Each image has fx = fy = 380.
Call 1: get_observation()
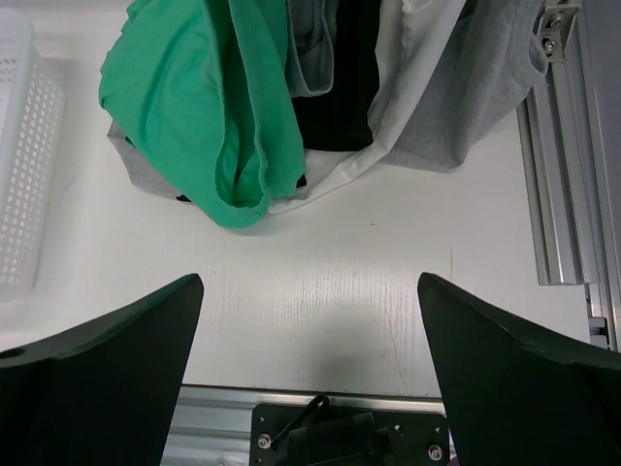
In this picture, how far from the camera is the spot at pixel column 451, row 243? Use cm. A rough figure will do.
Roughly 42 cm

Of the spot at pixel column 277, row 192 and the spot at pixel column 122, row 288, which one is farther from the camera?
The spot at pixel column 122, row 288

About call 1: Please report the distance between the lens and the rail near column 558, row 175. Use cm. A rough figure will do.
Roughly 39 cm

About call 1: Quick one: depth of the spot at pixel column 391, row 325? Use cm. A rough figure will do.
Roughly 41 cm

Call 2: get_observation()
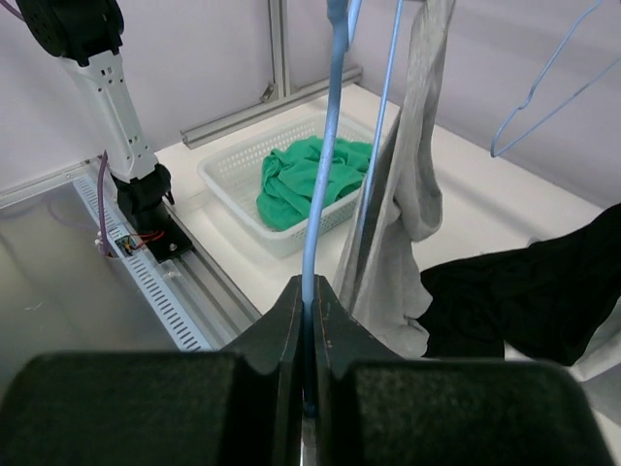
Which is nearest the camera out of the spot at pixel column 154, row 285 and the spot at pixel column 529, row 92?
The spot at pixel column 154, row 285

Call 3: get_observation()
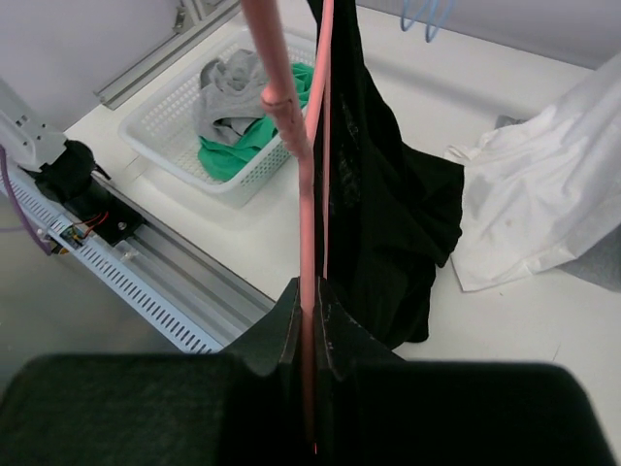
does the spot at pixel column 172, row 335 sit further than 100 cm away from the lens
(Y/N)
N

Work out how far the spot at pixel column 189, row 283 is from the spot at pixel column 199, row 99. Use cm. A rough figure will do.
Roughly 30 cm

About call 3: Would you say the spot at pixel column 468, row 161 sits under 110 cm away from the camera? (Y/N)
Y

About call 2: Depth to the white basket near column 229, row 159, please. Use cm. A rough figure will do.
Roughly 75 cm

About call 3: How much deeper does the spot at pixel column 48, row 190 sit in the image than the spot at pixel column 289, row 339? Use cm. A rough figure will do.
Roughly 47 cm

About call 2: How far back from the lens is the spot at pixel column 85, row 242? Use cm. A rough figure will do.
Roughly 72 cm

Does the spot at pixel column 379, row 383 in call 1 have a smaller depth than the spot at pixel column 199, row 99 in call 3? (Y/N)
Y

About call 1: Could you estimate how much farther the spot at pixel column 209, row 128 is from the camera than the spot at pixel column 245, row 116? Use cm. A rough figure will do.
Roughly 6 cm

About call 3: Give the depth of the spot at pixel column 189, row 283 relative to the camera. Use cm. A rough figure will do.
Roughly 57 cm

